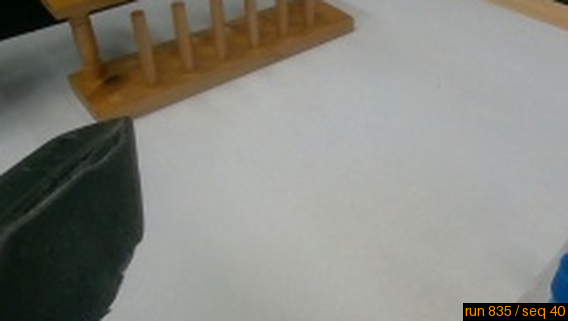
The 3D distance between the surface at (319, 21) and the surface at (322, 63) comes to 5.2 centimeters.
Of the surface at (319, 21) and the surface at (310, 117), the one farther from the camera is the surface at (319, 21).
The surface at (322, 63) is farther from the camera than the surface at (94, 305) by 37.5 centimeters.
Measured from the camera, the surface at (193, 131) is 39.3 centimeters away.
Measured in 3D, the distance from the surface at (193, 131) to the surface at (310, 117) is 8.4 centimeters.
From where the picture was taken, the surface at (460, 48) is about 46.1 centimeters away.
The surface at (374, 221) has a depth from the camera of 31.7 centimeters.
